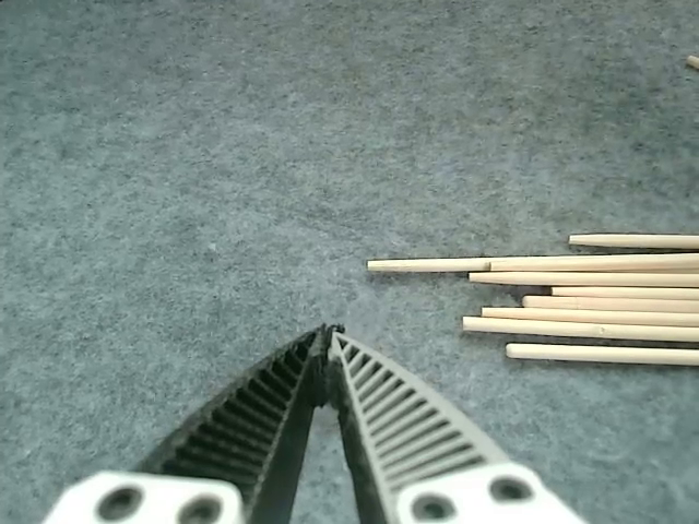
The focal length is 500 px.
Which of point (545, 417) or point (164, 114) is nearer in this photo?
point (545, 417)

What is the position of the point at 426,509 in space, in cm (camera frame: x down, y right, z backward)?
(3.8, 1.3, -7.4)

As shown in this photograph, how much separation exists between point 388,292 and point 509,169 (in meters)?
0.09

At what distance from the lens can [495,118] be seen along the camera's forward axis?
26.6 centimetres

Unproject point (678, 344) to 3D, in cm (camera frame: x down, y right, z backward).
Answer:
(3.6, 13.6, -19.9)

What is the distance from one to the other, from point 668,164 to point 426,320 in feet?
0.49

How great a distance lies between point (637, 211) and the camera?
0.23 meters

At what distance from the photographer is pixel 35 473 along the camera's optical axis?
18.4cm

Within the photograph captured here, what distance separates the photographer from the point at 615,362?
0.20 meters

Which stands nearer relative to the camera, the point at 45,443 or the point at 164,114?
the point at 45,443

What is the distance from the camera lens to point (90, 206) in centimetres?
24.9

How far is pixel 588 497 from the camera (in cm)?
17.1

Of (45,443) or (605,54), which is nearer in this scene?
(45,443)

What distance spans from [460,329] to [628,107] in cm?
16.3

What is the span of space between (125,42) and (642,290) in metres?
0.33

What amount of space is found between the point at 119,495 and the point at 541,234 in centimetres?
20.3

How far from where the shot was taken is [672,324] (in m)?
0.20

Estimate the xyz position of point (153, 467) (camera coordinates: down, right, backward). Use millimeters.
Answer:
(34, -30, -81)

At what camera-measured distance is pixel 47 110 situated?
29.2 cm

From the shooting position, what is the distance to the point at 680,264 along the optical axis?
206mm
